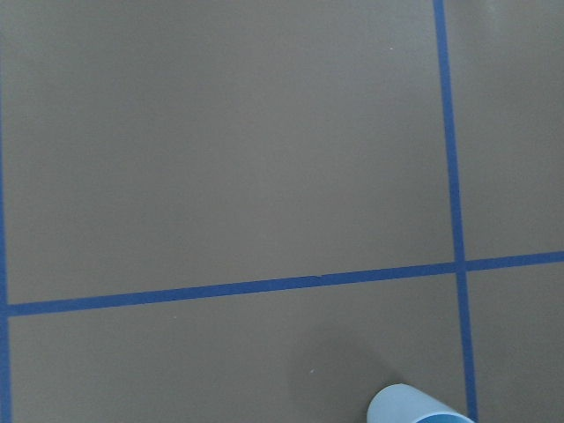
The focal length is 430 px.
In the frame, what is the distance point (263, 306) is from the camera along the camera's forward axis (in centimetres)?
35.2

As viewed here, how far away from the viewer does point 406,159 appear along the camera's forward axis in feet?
1.240

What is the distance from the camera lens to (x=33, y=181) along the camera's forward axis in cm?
33.7

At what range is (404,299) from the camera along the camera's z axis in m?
0.369

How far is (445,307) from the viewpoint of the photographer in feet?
1.223

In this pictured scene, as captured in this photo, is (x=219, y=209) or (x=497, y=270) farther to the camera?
(x=497, y=270)

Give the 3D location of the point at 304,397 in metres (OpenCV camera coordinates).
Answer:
(-0.013, 0.152, 0.352)

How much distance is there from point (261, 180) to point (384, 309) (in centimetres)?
15.1

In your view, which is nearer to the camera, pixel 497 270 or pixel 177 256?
pixel 177 256

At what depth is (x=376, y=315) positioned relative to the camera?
36.4cm

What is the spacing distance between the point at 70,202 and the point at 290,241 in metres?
0.177

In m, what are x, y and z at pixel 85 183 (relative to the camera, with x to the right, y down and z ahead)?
(-0.187, -0.022, 0.341)

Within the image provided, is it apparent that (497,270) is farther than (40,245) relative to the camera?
Yes

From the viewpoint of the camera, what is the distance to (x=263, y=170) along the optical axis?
0.360 metres

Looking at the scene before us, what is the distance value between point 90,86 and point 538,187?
39.8 centimetres

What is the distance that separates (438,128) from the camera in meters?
0.384

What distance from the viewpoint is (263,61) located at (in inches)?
14.43

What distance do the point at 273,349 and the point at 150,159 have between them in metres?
0.184

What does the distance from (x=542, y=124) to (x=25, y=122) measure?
0.446 m

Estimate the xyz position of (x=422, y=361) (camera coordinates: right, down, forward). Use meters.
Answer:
(0.087, 0.128, 0.367)

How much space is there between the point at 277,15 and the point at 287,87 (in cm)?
6.5
